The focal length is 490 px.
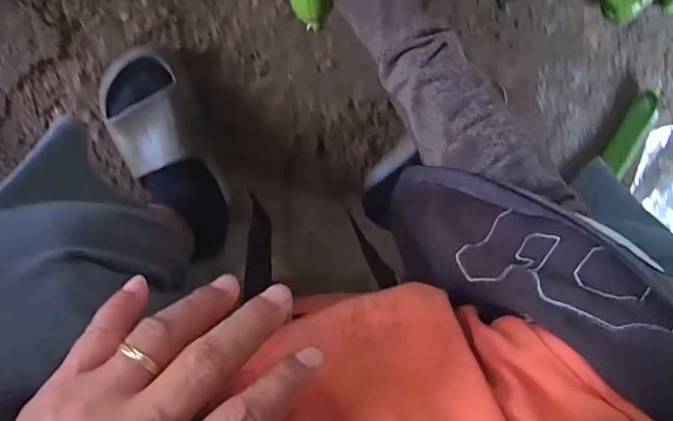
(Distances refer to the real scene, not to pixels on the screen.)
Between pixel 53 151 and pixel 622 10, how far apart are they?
75.7 centimetres

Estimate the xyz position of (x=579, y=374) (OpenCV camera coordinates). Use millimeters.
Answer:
(114, 78, 198)

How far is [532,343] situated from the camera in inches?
8.97

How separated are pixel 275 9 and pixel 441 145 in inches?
10.22

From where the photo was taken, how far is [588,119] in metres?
0.791

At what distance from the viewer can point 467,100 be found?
37.8 centimetres

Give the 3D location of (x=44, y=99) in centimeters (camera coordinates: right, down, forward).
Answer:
(-33.8, -12.3, 48.7)

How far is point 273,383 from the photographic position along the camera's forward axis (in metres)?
0.165

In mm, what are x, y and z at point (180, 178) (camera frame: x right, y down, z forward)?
(-171, -34, 519)

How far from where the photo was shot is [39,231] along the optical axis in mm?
214

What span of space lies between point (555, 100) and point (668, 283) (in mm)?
574

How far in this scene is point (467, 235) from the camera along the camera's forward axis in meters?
0.354

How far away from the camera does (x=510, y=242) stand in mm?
323

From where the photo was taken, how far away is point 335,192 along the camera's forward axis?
68.8 centimetres

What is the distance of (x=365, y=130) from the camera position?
651 millimetres
